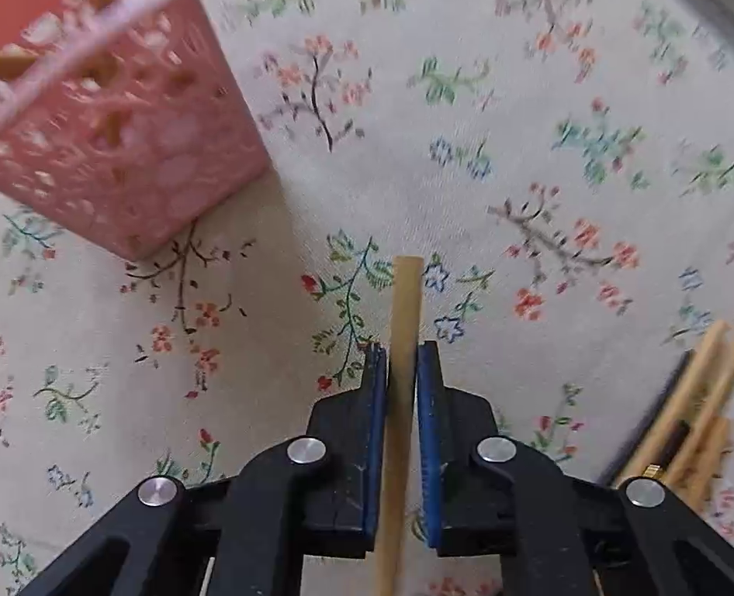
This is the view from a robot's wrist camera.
- Depth check: which is nearer the camera, the spot at (109, 45) or the spot at (500, 235)? Answer in a sentence.
- The spot at (109, 45) is closer.
- What depth does the camera see the spot at (712, 75) at? A rough figure will do. Answer in a sentence.
- The camera is 176 millimetres from the spot at (712, 75).
- What's the z-distance of the spot at (627, 193) from the camera? A rough figure will do. Answer in a sentence.
- That's 167 millimetres.
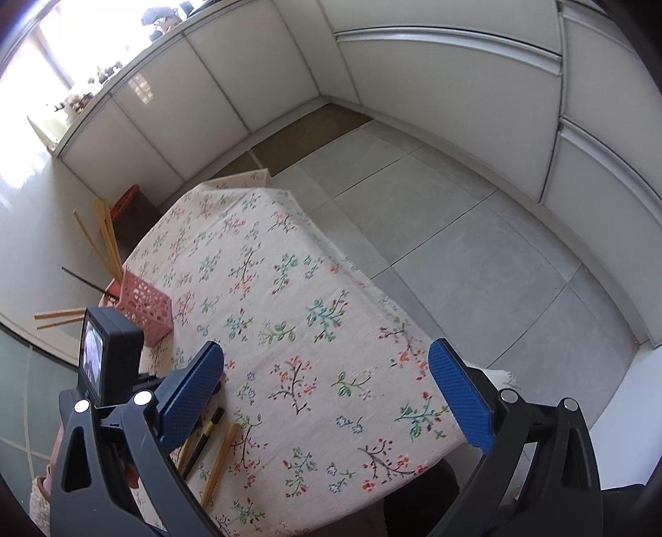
- Depth check: which is nearer the camera, the spot at (182, 113) or the spot at (313, 445)? Answer in a sentence.
- The spot at (313, 445) is closer.
- What depth does the camera see the spot at (400, 150) at? A rough figure will do. Answer in a sentence.
- The camera is 741 millimetres from the spot at (400, 150).
- What's the z-distance of the spot at (188, 362) from the camera? A rough figure will do. Answer in a sentence.
- That's 284 millimetres.
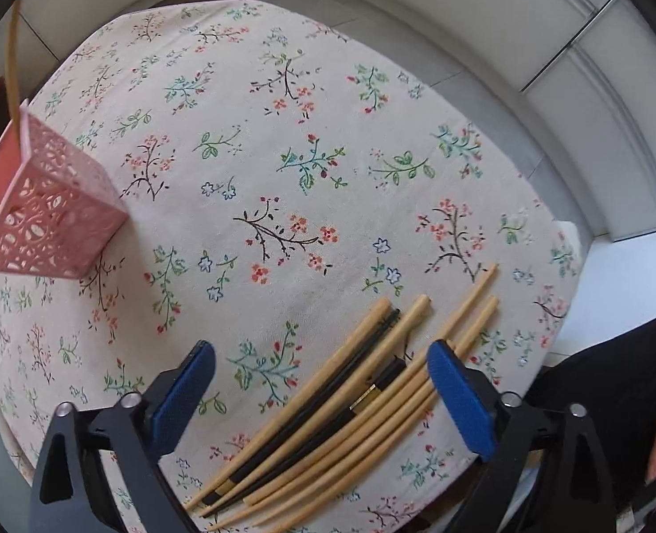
- What depth does the camera see the spot at (323, 52) at? A rough figure will do. Answer in a sentence.
- The camera is 176 millimetres from the spot at (323, 52).
- What's the z-distance of the spot at (325, 323) from the camera? A rough figure will do. Answer in a sentence.
- That's 153 millimetres.
